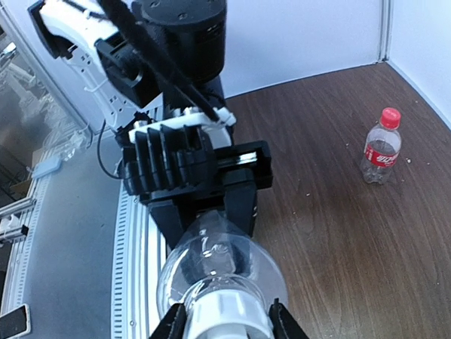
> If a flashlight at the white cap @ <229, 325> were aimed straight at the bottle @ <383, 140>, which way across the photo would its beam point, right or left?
Right
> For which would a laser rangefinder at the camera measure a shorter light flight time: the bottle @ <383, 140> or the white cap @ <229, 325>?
The white cap
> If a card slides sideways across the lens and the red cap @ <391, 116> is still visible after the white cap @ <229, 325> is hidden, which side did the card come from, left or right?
Left
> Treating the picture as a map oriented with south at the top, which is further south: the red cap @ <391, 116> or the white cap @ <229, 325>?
The red cap
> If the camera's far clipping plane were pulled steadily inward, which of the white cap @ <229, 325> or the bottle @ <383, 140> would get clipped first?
The bottle
